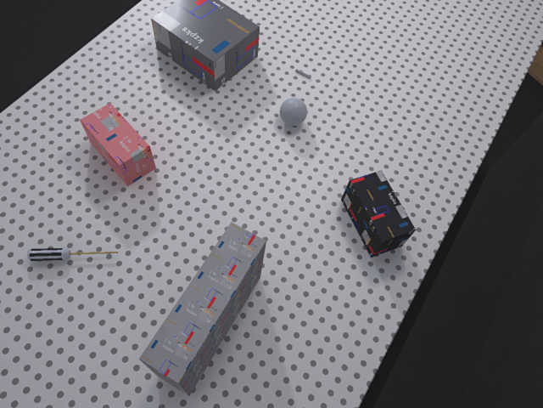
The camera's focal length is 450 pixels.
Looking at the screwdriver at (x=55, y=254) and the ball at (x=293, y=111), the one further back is the ball.
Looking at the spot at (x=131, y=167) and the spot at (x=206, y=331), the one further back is the spot at (x=131, y=167).
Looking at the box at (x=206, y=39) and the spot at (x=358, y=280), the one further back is the box at (x=206, y=39).
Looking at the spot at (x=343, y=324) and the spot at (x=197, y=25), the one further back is the spot at (x=197, y=25).
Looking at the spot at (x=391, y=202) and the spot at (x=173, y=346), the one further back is the spot at (x=391, y=202).
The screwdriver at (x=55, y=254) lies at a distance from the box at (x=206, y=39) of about 20 inches.
